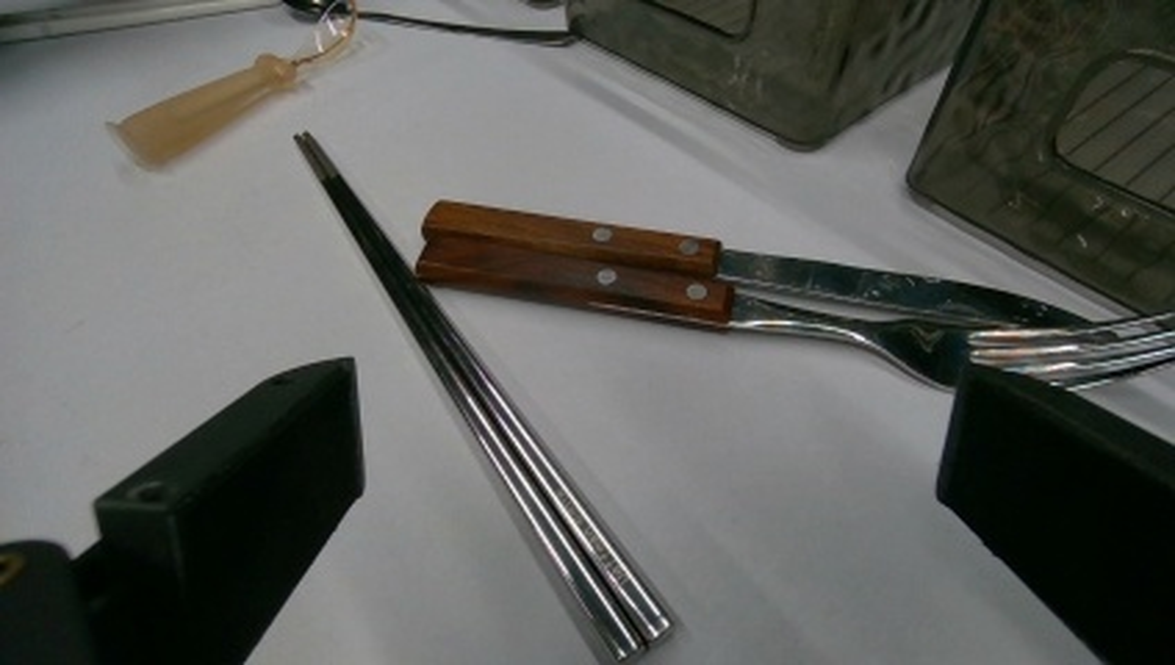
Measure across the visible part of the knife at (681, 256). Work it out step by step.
Real size ≈ 19.5 cm
Endpoints: (424, 216), (1083, 319)
Size in pixels = √((1083 - 424)² + (319 - 216)²) = 667 px
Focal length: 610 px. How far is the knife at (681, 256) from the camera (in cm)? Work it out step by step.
Depth = focal length · real size / size in pixels = 610 · 19.5 / 667 = 17.8 cm
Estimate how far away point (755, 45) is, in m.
0.213
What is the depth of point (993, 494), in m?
0.081
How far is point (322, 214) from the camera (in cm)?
22.2
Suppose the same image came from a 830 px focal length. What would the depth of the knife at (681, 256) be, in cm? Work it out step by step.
Depth = focal length · real size / size in pixels = 830 · 19.5 / 667 = 24.3 cm
